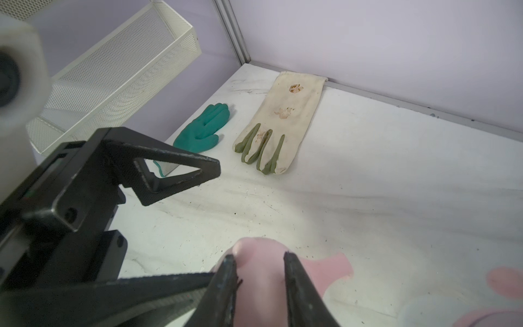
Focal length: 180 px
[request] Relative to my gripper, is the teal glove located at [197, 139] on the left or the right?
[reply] left
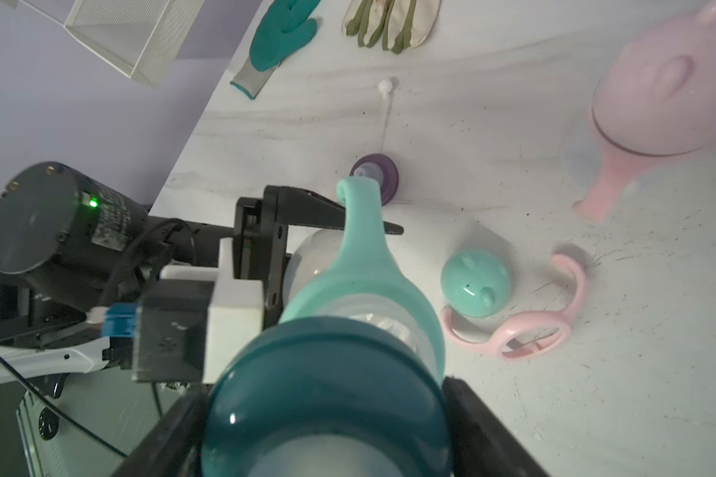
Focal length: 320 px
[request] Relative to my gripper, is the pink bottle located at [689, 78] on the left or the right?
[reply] right
